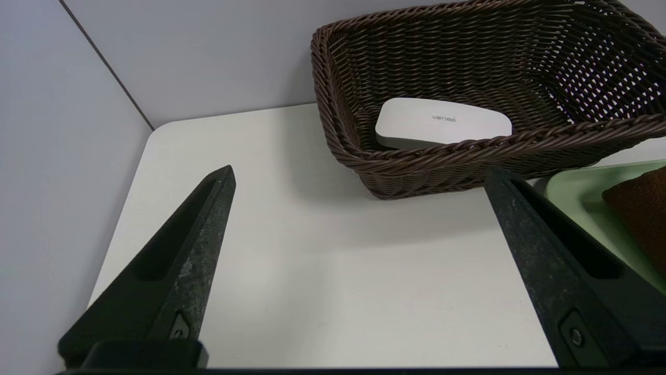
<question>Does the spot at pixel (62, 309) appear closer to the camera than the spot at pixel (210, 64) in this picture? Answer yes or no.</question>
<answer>Yes.</answer>
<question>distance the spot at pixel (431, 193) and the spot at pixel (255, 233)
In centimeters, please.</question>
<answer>17.6 centimetres.</answer>
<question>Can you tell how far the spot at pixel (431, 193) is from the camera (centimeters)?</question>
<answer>32.9 centimetres.</answer>
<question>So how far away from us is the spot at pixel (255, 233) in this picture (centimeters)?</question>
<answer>32.8 centimetres.</answer>
